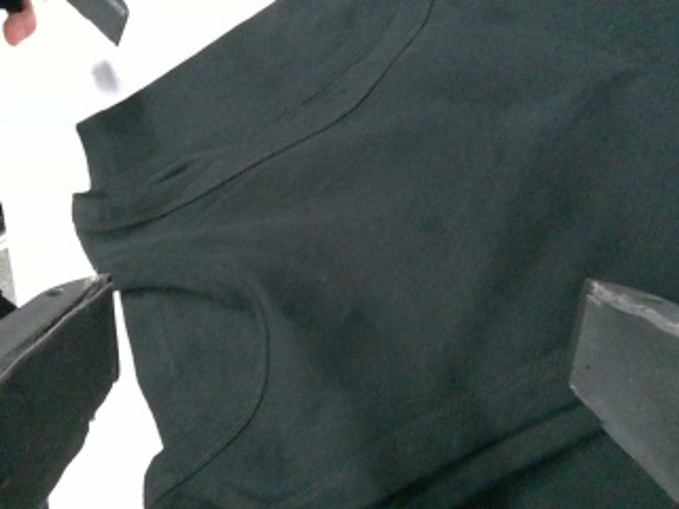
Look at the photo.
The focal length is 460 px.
Tell me which of the surface at [349, 62] and the surface at [584, 321] sits nearer to the lens. Reply in plain English.
The surface at [584, 321] is nearer.
What's the range from the camera to the surface at [618, 306]? Reply in plain English.
Depth: 8.4 cm.
Compare the depth of the surface at [164, 85] and the surface at [436, 225]; which is closer to the camera? Reply in plain English.
Closer: the surface at [436, 225]
Find the depth of the surface at [376, 242]. Reply in plain English.
That's 19.7 cm.
What's the z-distance of the surface at [308, 293] from the camera? Reply in plain English.
I'd estimate 19.1 cm.
Estimate, in the real 3D scene, the distance from the surface at [376, 242] to the surface at [308, 293]. Reply in plain English.
3.6 cm or so.
